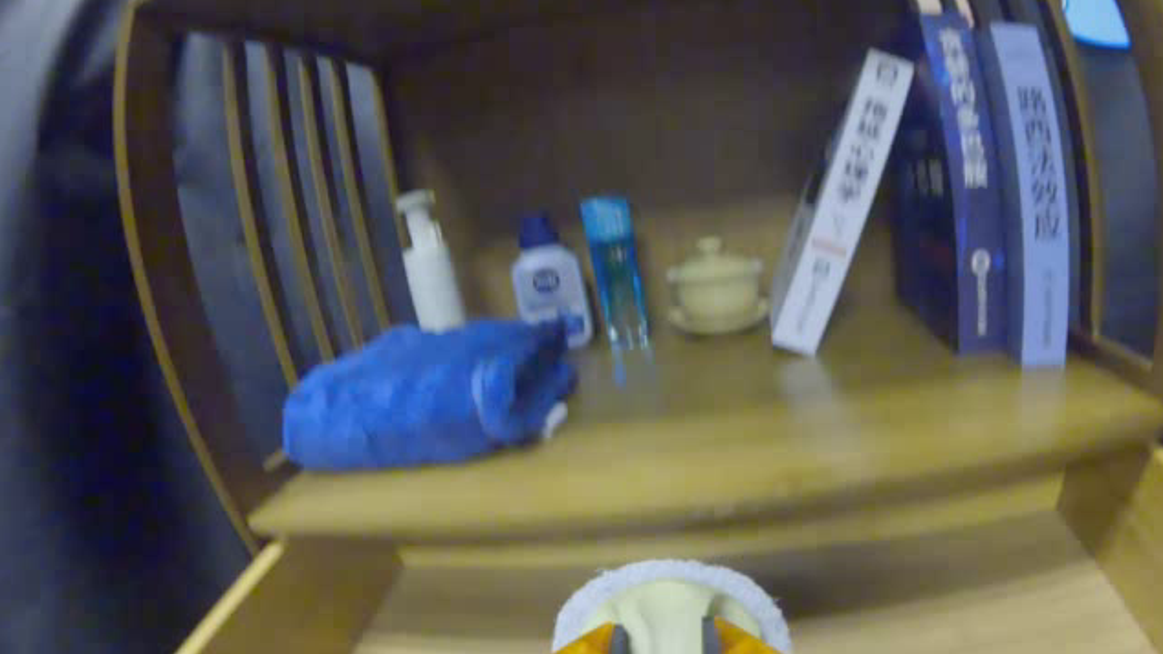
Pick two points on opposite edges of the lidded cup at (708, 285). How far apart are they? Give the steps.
True span ≈ 7.5 cm
Opposite edges: (667, 285), (762, 285)
Span in the image = 762 - 667 = 95 px
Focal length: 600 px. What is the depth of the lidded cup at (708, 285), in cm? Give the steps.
Distance = focal length × true span / span in the image = 600 × 7.5 / 95 = 47.4 cm
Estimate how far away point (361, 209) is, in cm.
43.8
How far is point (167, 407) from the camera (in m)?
0.530
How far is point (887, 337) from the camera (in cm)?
42.4
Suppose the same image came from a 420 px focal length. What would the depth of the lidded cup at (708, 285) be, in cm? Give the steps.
Distance = focal length × true span / span in the image = 420 × 7.5 / 95 = 33.2 cm
